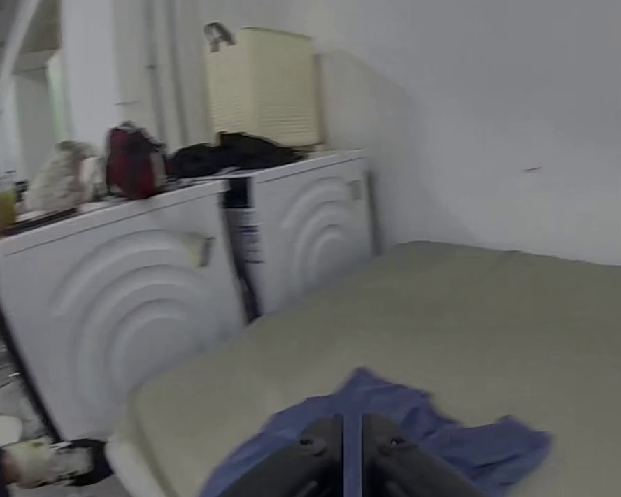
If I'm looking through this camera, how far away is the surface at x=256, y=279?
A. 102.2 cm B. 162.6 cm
A. 102.2 cm
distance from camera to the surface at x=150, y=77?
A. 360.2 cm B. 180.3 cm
B. 180.3 cm
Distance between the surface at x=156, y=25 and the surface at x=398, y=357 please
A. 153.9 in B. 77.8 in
B. 77.8 in
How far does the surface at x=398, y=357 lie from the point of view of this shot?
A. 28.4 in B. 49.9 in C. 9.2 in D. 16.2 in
A. 28.4 in
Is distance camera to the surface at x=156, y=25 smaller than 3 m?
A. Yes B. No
A. Yes
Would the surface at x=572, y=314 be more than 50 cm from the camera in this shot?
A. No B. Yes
B. Yes
